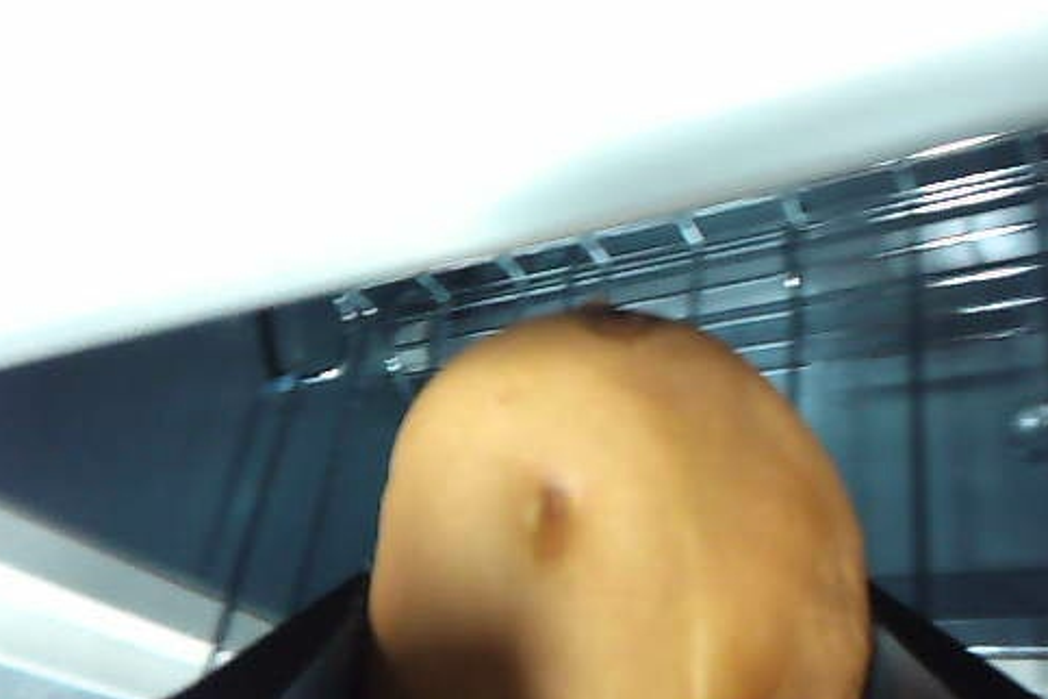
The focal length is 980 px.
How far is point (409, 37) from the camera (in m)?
0.063
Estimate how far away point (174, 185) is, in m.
0.073
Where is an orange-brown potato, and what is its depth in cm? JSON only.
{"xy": [619, 595], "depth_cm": 9.1}
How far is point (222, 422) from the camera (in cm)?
23.9
